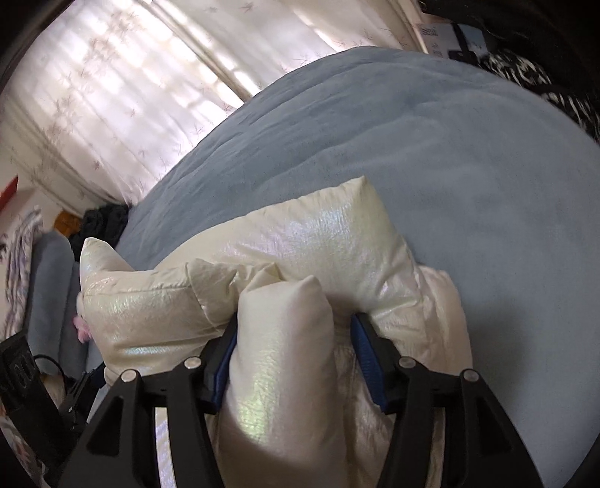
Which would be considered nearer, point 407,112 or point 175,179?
point 407,112

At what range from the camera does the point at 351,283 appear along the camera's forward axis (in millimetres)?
115

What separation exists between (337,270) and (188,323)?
84mm

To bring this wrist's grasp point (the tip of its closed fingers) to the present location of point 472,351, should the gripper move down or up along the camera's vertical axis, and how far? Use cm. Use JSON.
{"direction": "down", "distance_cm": 2.5}

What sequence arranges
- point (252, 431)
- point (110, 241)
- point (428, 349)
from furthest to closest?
1. point (110, 241)
2. point (428, 349)
3. point (252, 431)

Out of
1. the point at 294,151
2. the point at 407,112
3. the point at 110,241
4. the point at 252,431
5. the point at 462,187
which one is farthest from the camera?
the point at 110,241

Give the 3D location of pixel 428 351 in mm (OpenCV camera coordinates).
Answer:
(59, 42, 88)

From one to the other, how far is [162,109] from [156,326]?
118.5 cm

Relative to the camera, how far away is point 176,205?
0.57 m

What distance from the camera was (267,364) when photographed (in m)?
0.07

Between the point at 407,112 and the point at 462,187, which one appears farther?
the point at 407,112

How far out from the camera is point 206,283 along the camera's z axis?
0.11m

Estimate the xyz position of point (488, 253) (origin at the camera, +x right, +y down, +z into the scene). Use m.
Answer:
(0.144, -0.005, 0.135)

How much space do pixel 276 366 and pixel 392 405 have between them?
0.04 meters

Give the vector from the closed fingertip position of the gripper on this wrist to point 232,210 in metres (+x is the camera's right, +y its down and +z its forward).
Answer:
(-0.117, -0.120, 0.244)

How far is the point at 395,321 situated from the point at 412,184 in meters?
0.16

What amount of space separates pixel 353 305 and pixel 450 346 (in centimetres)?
5.6

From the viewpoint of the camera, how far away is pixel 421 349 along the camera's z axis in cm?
8.9

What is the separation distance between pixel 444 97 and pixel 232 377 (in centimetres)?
41.4

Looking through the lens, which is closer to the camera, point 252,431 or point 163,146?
point 252,431

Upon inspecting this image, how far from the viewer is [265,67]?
0.75 meters

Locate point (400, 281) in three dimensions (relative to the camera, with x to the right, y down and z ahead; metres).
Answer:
(0.049, 0.011, 0.107)

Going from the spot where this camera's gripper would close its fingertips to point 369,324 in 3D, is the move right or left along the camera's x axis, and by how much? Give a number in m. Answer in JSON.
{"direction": "right", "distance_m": 0.031}

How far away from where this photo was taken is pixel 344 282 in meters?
0.12

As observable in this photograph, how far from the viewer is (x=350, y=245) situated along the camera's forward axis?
0.12 m

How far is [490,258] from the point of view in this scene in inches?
5.19

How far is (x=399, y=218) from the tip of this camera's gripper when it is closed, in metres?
0.13
